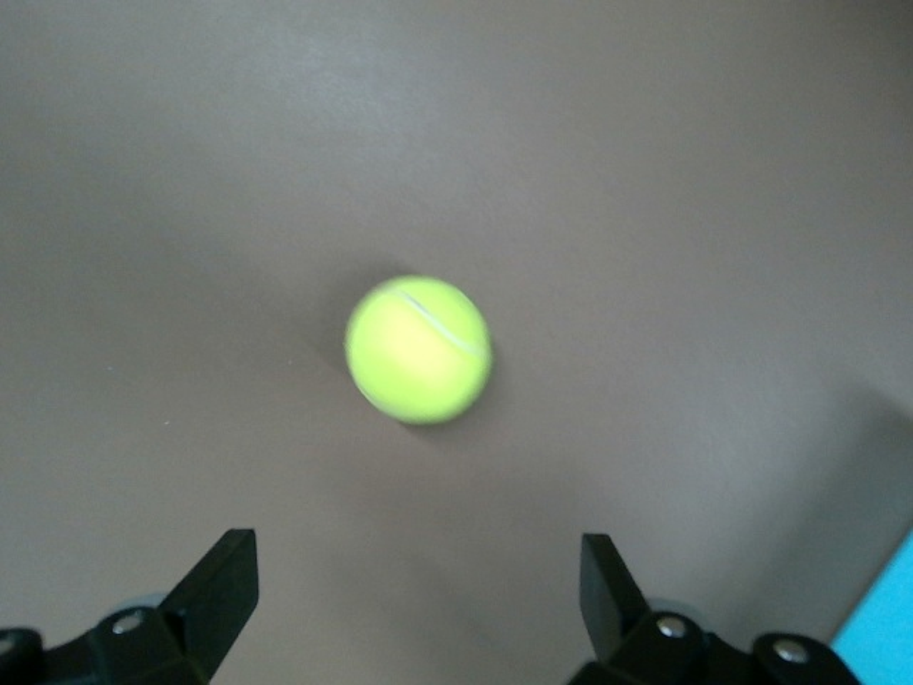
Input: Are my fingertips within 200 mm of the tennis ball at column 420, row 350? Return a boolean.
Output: true
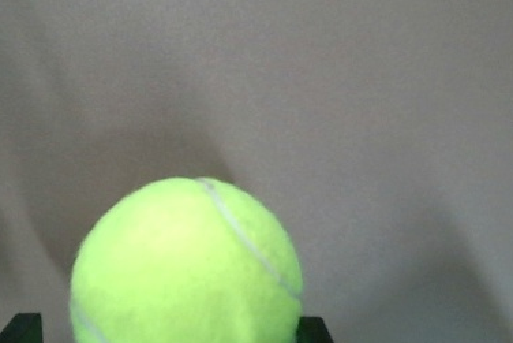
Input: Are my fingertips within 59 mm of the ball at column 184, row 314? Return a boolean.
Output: true
